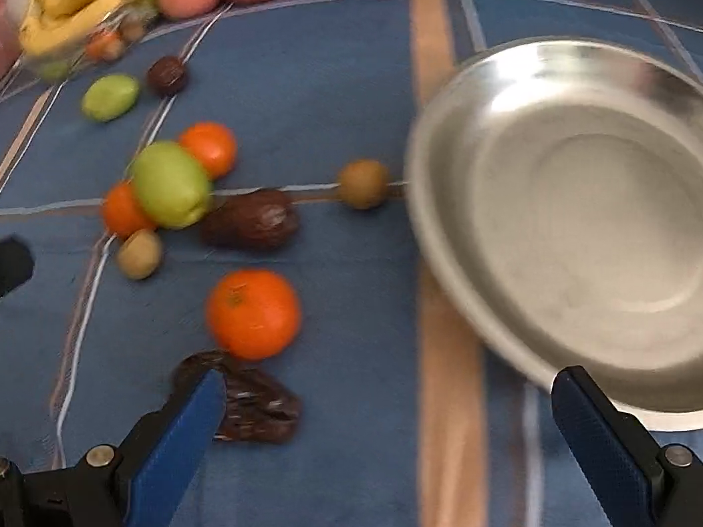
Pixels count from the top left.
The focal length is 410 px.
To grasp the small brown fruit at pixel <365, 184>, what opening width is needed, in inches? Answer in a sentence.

From the image, the width of the small brown fruit at pixel <365, 184> is estimated at 1.0 inches.

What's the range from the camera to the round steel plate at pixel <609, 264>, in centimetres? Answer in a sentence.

Seen from the camera, the round steel plate at pixel <609, 264> lies at a depth of 17.9 centimetres.

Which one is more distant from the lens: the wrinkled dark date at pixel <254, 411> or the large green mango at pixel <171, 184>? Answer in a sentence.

Between the wrinkled dark date at pixel <254, 411> and the large green mango at pixel <171, 184>, the greater distance from the camera belongs to the large green mango.

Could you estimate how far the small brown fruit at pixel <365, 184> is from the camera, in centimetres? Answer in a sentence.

The distance between the lens and the small brown fruit at pixel <365, 184> is 19.2 centimetres.

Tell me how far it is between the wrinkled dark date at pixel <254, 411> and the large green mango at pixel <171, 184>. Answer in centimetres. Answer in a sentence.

The segment joining the wrinkled dark date at pixel <254, 411> and the large green mango at pixel <171, 184> has a length of 11.2 centimetres.

